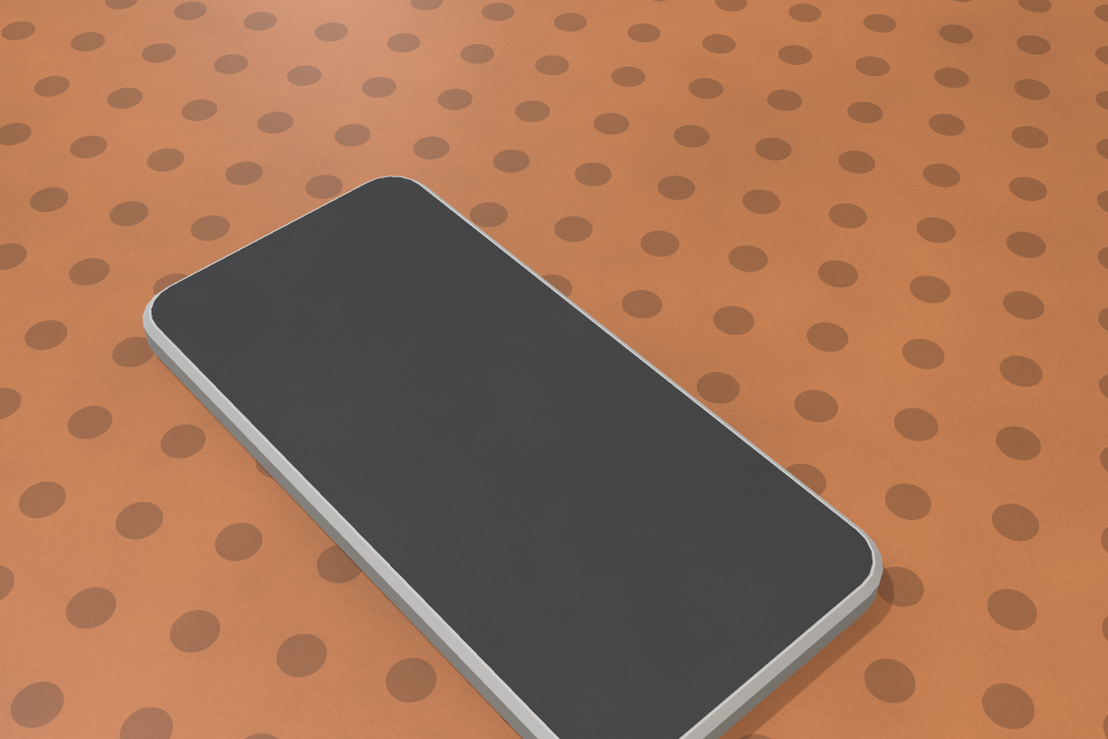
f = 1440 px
distance camera to the phone at x=514, y=472 (mm)	260
distance camera to point x=236, y=40 (mm)	365
distance camera to point x=792, y=244 (mm)	314
distance camera to point x=988, y=93 (mm)	351
